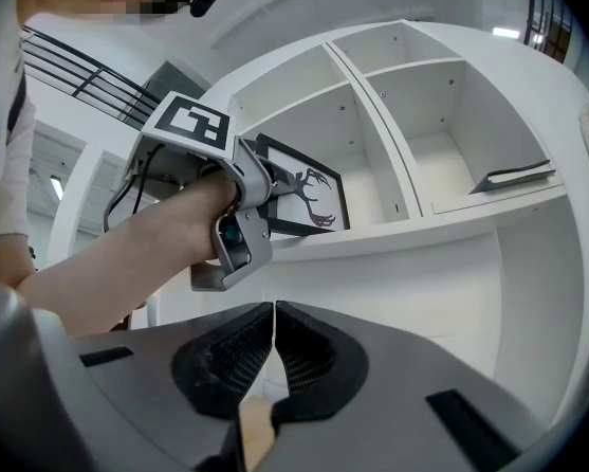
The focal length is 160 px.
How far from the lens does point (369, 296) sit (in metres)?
0.382

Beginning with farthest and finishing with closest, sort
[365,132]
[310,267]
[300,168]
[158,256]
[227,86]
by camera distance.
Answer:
1. [227,86]
2. [310,267]
3. [365,132]
4. [300,168]
5. [158,256]

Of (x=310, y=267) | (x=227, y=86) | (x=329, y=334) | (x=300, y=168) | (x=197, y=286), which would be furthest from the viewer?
(x=227, y=86)

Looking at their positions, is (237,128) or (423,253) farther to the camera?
(237,128)

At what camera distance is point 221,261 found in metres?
0.118

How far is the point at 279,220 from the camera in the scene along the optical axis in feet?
0.673

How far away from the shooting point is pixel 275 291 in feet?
1.626

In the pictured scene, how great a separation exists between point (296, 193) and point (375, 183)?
311mm

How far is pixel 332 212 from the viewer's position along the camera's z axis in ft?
0.968

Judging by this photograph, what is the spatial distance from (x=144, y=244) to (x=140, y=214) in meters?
0.024

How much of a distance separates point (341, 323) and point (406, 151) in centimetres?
23.6

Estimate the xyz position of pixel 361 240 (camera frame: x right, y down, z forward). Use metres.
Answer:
(0.091, 0.007, 0.212)

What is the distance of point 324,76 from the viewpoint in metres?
0.433

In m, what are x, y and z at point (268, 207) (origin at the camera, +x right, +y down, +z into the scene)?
(-0.033, -0.035, 0.194)

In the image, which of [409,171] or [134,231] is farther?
[409,171]

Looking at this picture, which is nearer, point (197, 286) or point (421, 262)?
point (197, 286)

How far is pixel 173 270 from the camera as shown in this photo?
10.5cm

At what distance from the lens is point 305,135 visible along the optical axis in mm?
394

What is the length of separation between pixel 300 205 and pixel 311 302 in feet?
1.016

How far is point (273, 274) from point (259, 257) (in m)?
0.397

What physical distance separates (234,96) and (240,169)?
666 millimetres

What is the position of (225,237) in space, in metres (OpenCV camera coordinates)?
(-0.056, 0.002, 0.123)

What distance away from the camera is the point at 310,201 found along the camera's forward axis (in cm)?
26.0
